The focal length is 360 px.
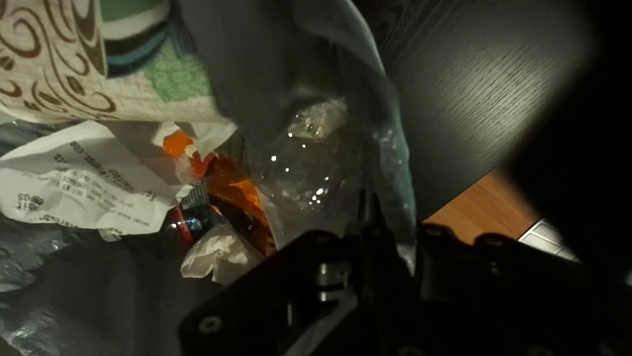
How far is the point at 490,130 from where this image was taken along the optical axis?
484 millimetres

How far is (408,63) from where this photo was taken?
468 millimetres

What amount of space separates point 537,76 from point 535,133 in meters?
0.075

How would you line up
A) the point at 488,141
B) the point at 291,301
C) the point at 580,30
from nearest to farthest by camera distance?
the point at 291,301 → the point at 580,30 → the point at 488,141

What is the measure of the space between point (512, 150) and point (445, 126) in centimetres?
9.6

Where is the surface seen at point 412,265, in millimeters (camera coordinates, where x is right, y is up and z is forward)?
(35, -32, 136)

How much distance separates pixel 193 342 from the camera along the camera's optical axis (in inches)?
3.12

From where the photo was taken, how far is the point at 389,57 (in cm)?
46.9

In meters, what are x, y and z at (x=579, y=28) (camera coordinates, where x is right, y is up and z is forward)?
(0.290, 0.166, 0.402)

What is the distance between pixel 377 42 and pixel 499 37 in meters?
0.143

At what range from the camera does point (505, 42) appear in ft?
1.402

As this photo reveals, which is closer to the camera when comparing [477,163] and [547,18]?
[547,18]

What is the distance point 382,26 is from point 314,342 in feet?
1.393

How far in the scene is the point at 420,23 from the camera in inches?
17.38

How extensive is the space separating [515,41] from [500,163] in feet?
0.535

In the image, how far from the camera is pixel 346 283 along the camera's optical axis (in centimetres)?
12.4

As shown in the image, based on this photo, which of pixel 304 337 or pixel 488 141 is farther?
pixel 488 141

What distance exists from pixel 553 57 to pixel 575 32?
0.101 ft

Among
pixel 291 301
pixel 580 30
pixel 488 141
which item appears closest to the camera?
pixel 291 301

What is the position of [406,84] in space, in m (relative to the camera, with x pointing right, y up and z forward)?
(0.116, 0.125, 0.481)

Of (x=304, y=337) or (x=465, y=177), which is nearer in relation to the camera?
(x=304, y=337)

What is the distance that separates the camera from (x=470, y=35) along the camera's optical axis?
0.433 meters

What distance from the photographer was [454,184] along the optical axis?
0.538m
